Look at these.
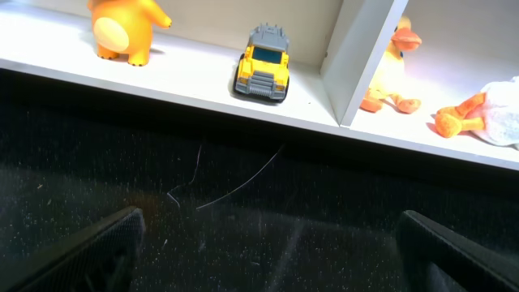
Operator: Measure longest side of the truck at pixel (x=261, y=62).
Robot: Maybe 8.2 cm.
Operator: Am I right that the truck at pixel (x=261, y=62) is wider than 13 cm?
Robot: No
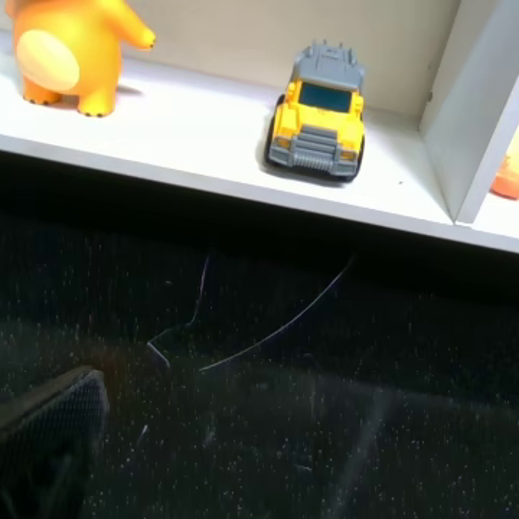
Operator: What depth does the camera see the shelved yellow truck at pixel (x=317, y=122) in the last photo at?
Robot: Depth: 27.9 cm.
